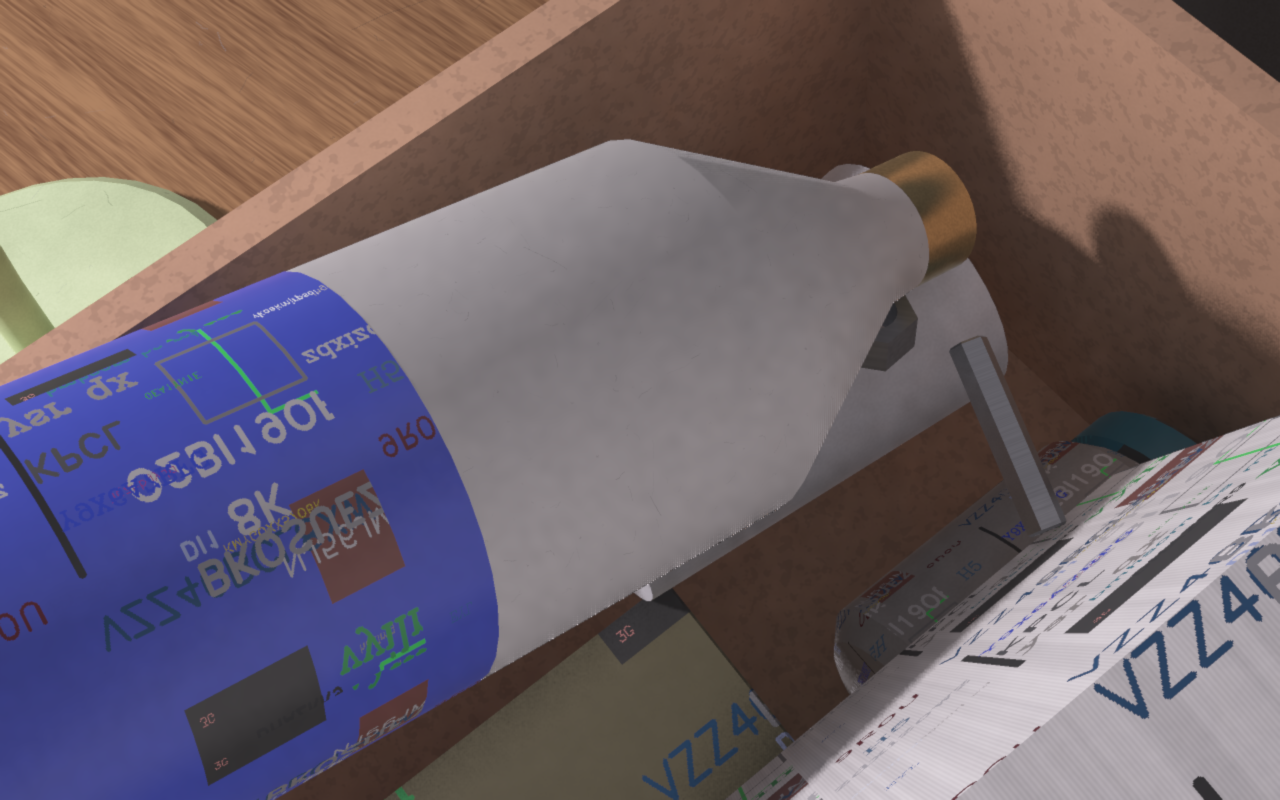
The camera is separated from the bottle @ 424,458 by 281 mm.
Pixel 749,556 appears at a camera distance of 496 mm.
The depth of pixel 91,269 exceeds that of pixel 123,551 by 291 mm.
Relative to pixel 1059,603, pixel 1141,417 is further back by 156 mm.
